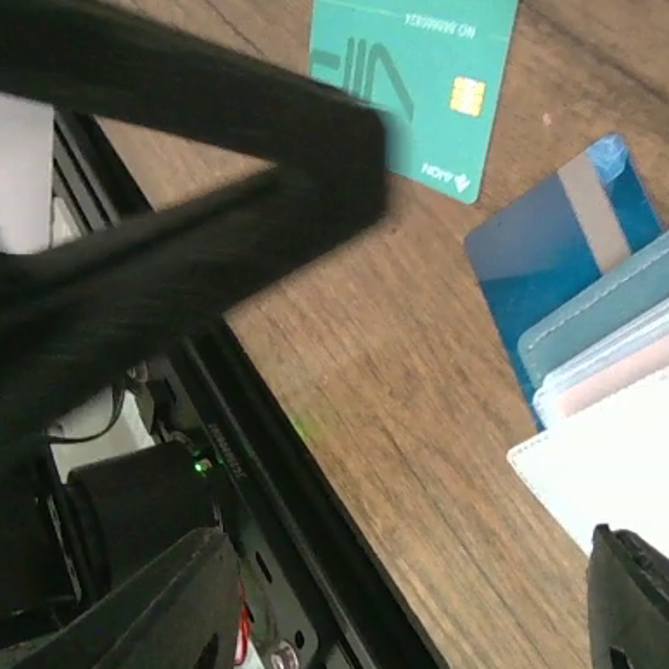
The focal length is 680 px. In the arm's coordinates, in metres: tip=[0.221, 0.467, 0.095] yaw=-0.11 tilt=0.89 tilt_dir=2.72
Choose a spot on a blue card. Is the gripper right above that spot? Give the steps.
Blue card: pixel (585, 220)
Where the gripper would land: (636, 465)
Gap right in the image ≈ -0.027 m
Gap up in the image ≈ 0.045 m
Image right, in the arm's axes = (cos(yaw), sin(yaw)) = (cos(-0.11), sin(-0.11)) = (0.994, -0.110)
Image up, in the arm's axes = (-sin(yaw), cos(yaw)) = (0.110, 0.994)
Move = gap right × image right + gap up × image up = -0.027 × (0.994, -0.110) + 0.045 × (0.110, 0.994) = (-0.022, 0.048) m
New position = tip + move = (0.221, 0.467) + (-0.022, 0.048) = (0.199, 0.515) m
Distance to move = √((-0.022)² + 0.048²) = 0.053 m
Lined up (within 0.02 m)? 0.053 ≥ 0.02, so no
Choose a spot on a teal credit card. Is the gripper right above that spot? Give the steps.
Teal credit card: pixel (412, 40)
Where the gripper would land: (636, 465)
Gap right in the image ≈ -0.085 m
Gap up in the image ≈ 0.093 m
Image right, in the arm's axes = (cos(yaw), sin(yaw)) = (cos(-0.11), sin(-0.11)) = (0.994, -0.110)
Image up, in the arm's axes = (-sin(yaw), cos(yaw)) = (0.110, 0.994)
Move = gap right × image right + gap up × image up = -0.085 × (0.994, -0.110) + 0.093 × (0.110, 0.994) = (-0.074, 0.102) m
New position = tip + move = (0.221, 0.467) + (-0.074, 0.102) = (0.147, 0.569) m
Distance to move = √((-0.074)² + 0.102²) = 0.126 m
Lined up (within 0.02 m)? 0.126 ≥ 0.02, so no
